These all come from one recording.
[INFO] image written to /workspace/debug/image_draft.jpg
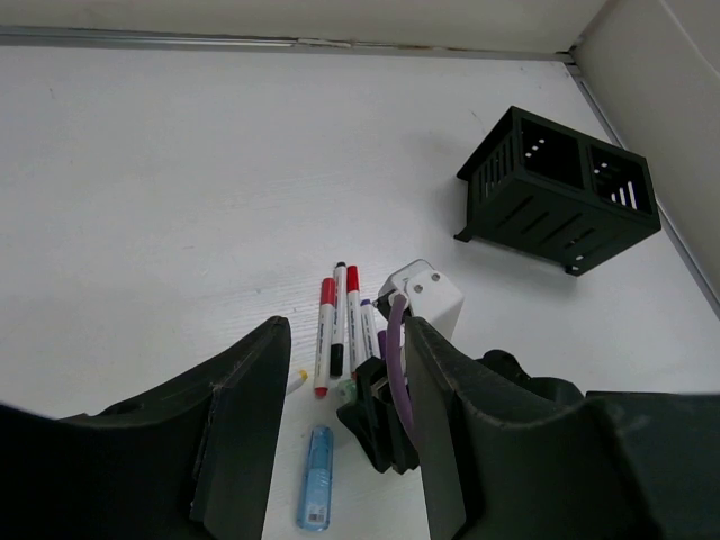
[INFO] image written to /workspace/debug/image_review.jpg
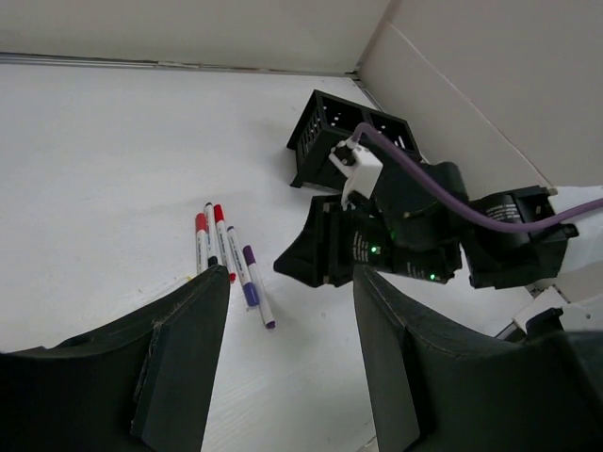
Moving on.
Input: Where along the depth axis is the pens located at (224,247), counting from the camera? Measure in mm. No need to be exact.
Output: The pens located at (224,247) sits about 500 millimeters away.
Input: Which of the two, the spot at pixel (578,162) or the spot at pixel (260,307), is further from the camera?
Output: The spot at pixel (578,162) is farther.
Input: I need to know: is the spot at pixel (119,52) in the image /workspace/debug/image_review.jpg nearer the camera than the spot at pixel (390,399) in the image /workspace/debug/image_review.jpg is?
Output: Nope.
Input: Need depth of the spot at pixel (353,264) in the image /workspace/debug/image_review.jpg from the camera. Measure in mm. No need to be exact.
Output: Depth: 382 millimeters.
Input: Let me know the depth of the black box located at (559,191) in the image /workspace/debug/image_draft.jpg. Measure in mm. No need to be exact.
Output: 449 millimeters.
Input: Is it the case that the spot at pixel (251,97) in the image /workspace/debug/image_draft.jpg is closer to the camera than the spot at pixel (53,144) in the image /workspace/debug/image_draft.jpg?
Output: Nope.
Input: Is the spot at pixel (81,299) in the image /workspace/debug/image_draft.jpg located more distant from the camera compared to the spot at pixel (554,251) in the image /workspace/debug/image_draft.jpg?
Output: Nope.
